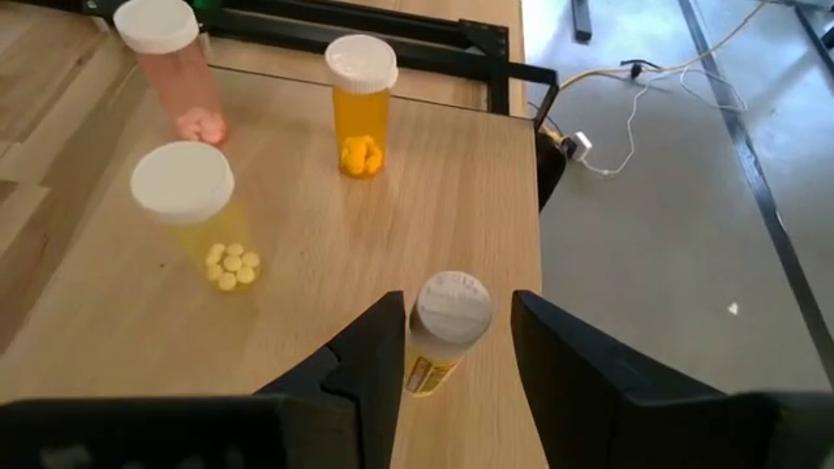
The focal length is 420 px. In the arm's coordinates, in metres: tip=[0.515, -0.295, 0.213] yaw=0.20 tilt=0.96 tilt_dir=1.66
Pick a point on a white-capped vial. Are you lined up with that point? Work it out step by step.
White-capped vial: pixel (443, 334)
Spot straight below the gripper: (466, 307)
Error right in the image: about -0.007 m
Error up in the image: about -0.008 m
Image right, in the arm's axes = (cos(yaw), sin(yaw)) = (cos(0.20), sin(0.20)) = (0.980, 0.199)
Image up, in the arm's axes = (-sin(yaw), cos(yaw)) = (-0.199, 0.980)
Move = error right * image right + error up * image up = -0.007 * (0.980, 0.199) + (-0.008) * (-0.199, 0.980) = (-0.005, -0.009) m
Target = tip + move = (0.515, -0.295) + (-0.005, -0.009) = (0.510, -0.304) m
Distance to move = sqrt((-0.005)^2 + (-0.009)^2) = 0.010 m
Lined up (within 0.02 m)? 0.010 < 0.02, so yes
